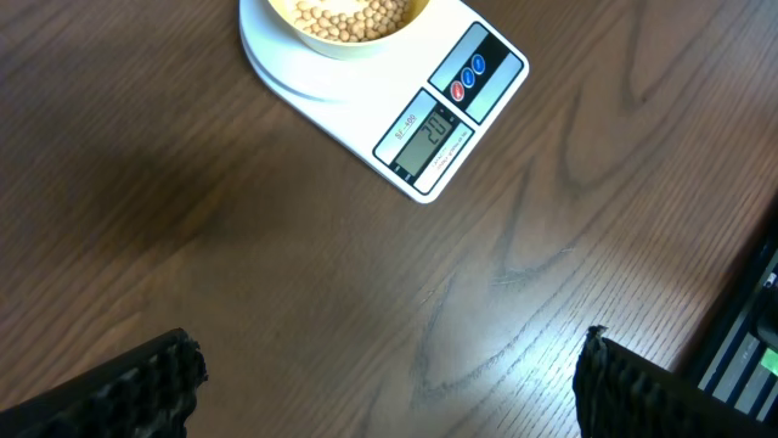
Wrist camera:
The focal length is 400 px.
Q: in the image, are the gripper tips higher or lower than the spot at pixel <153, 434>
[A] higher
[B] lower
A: A
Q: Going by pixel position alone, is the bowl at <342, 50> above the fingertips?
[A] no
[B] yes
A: B
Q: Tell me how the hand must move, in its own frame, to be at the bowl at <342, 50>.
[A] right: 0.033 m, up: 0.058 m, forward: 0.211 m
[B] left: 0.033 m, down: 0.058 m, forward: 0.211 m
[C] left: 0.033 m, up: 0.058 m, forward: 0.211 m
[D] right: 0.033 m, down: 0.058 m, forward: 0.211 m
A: C
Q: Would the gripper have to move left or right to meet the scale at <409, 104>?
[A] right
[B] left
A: A
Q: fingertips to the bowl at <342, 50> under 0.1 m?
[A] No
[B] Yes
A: A
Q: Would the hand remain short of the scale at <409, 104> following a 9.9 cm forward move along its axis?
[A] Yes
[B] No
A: A
